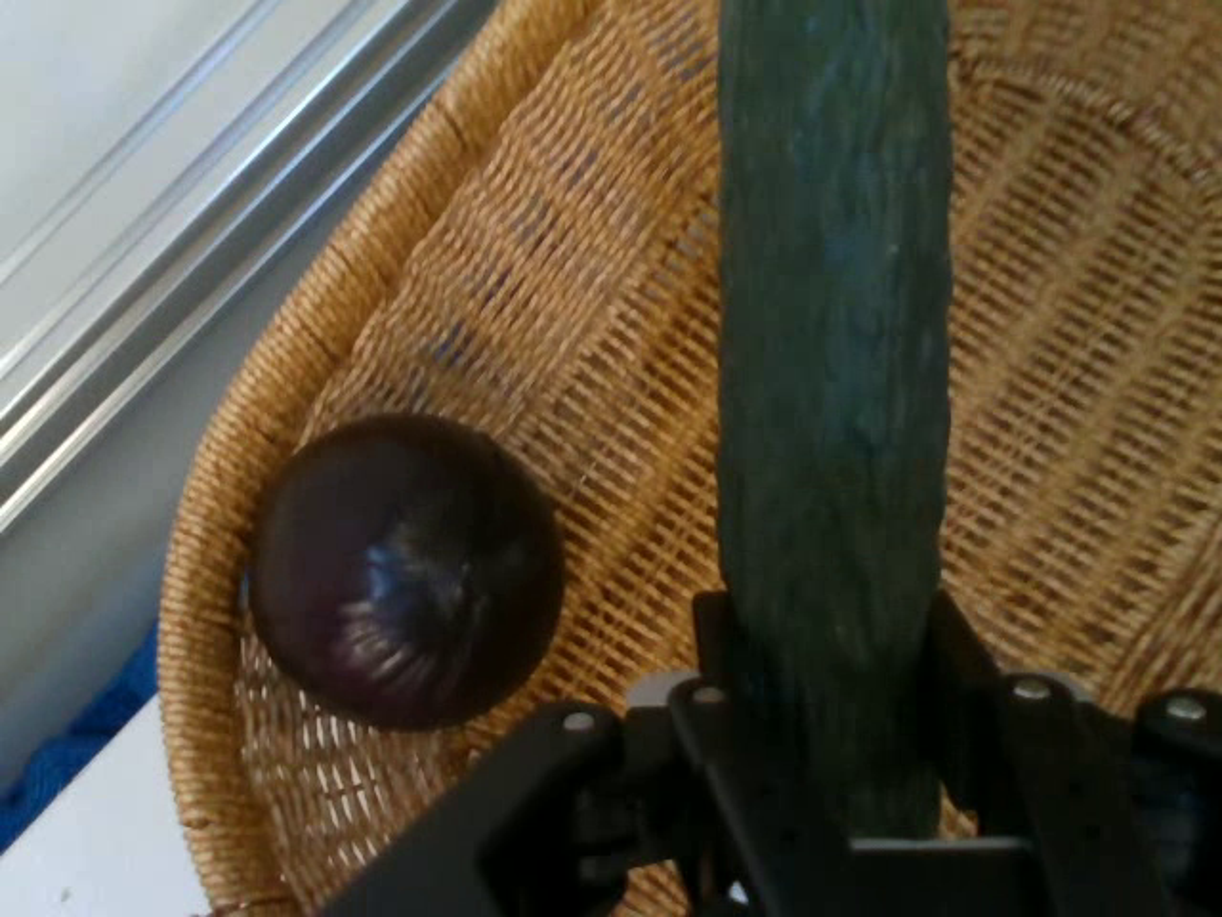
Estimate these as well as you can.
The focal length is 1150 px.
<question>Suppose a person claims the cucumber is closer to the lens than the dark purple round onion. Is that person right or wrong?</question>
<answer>right</answer>
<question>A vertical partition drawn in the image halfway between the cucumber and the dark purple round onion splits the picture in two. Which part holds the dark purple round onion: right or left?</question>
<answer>left</answer>
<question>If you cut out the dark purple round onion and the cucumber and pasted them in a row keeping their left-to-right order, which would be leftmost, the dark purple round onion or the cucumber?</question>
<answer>the dark purple round onion</answer>
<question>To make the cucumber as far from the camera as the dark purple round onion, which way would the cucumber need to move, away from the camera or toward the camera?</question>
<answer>away from the camera</answer>
